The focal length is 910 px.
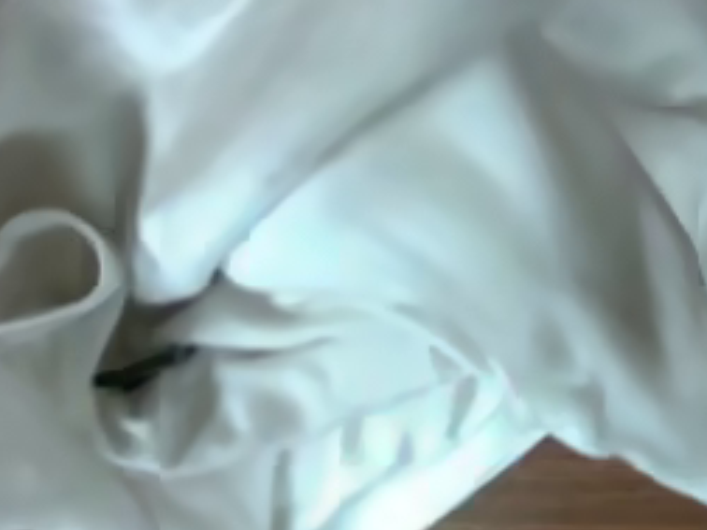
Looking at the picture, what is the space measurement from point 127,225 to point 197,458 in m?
0.05

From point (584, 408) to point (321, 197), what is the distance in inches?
2.38

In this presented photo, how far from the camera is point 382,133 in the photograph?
16.1 cm

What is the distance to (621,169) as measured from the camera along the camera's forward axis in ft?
0.51

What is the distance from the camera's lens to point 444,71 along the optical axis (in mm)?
154

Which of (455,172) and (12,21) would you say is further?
(12,21)

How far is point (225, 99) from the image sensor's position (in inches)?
6.97

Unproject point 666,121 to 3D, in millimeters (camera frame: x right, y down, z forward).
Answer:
(57, -26, 158)

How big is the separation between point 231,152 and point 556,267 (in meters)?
0.06

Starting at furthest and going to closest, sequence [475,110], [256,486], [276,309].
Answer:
[256,486] > [276,309] > [475,110]

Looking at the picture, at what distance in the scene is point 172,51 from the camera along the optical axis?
185 millimetres

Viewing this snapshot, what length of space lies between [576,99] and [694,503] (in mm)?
108

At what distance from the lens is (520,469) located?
217mm

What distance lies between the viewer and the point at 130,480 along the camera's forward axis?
0.695 ft

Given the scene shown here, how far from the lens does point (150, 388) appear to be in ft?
0.68

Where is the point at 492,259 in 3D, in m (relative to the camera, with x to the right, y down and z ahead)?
(0.025, -0.001, 0.157)

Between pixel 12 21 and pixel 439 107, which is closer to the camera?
pixel 439 107

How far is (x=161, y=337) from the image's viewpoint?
0.660 ft

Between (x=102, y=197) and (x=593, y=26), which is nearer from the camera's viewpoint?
(x=593, y=26)

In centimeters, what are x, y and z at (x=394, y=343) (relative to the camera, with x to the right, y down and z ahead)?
(0.9, 1.6, 18.6)

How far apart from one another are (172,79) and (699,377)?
4.59 inches

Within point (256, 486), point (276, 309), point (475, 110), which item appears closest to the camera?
point (475, 110)
